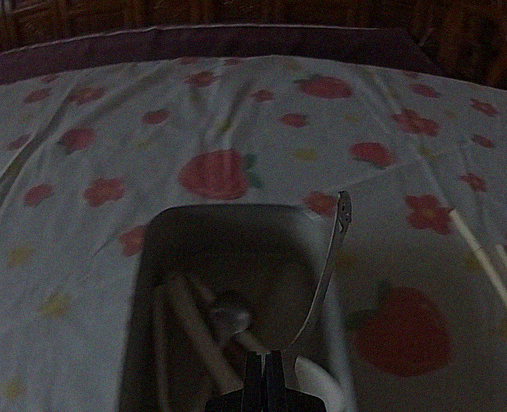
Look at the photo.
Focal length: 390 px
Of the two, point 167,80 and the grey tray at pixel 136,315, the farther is point 167,80.
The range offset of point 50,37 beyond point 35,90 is 0.578 metres.
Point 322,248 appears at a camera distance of 0.275 metres.
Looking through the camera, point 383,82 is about 0.573 metres away.
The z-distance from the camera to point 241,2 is 1.121 metres.
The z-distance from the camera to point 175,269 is 0.292 metres.
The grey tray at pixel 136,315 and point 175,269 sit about 0.074 metres from each other.
